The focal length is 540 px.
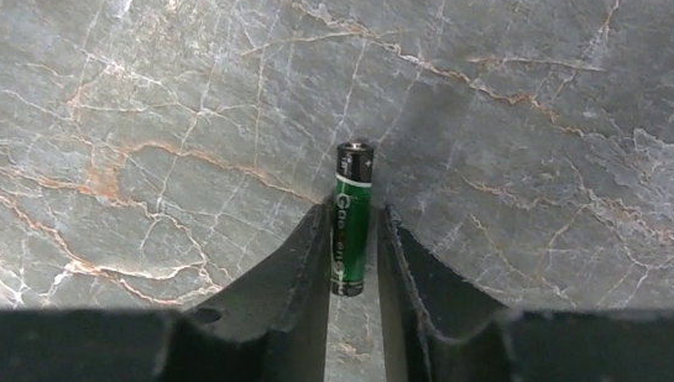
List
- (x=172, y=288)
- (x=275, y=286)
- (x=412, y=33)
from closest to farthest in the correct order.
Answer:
(x=275, y=286) → (x=412, y=33) → (x=172, y=288)

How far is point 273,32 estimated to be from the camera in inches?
5.50

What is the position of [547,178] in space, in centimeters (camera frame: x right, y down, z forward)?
(6.0, -0.4, 14.9)

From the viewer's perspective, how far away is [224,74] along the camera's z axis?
0.471 ft

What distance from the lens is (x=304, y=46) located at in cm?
14.0

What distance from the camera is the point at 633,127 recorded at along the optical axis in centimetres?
14.4

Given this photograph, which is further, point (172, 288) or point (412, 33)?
point (172, 288)

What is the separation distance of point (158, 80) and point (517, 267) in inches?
4.53

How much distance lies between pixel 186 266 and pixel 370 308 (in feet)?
0.18

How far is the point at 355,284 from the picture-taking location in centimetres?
15.5

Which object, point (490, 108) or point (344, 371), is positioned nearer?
point (490, 108)

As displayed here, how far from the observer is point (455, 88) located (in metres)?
0.14

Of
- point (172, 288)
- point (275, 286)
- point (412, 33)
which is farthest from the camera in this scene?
point (172, 288)

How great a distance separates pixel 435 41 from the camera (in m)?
0.14

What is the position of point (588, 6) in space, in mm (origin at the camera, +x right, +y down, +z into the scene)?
(66, -49, 135)

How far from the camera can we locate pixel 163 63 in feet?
0.47

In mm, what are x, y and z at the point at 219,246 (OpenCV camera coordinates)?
(-34, 16, 159)

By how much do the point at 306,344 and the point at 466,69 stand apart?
9.0cm

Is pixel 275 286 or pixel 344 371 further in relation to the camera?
pixel 344 371

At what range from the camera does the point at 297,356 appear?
73mm

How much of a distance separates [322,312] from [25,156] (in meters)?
0.10

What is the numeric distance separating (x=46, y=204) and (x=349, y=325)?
9.5 cm
